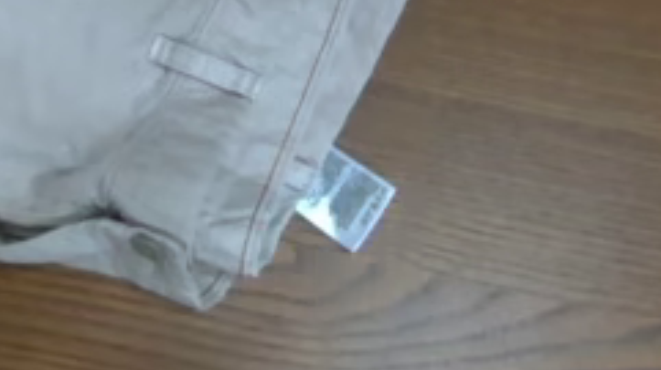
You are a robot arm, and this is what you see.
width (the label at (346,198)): 3.5 centimetres
